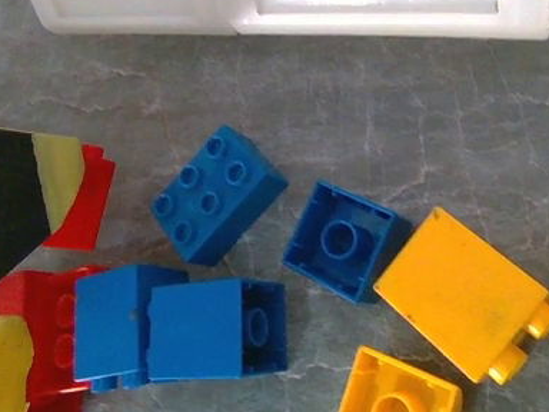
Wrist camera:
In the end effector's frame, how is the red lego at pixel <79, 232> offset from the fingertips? 10.0 centimetres to the left, 7.0 centimetres down and 12.8 centimetres forward
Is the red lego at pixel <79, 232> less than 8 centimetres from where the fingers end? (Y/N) N
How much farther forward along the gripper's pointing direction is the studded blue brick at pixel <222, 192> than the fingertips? Approx. 11.8 centimetres
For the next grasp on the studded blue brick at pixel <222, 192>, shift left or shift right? Left
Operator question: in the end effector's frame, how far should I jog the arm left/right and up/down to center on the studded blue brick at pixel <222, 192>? 3.5 centimetres to the left and 4.4 centimetres down
